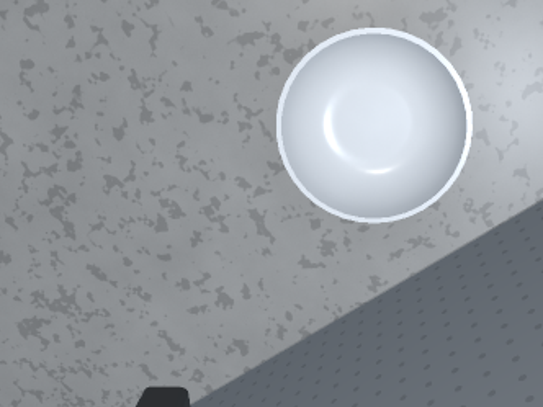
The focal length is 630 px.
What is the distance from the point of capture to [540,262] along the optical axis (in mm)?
614

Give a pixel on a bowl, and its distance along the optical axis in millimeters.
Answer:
[373, 125], 379 millimeters

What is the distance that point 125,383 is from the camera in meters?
0.48

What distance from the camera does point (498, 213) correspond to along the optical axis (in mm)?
387

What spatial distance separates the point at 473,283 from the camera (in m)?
0.67

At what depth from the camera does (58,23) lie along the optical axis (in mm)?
398

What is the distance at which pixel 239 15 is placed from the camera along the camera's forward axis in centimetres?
37.7

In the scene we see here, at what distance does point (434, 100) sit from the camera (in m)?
0.36

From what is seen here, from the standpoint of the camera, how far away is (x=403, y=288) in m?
0.78
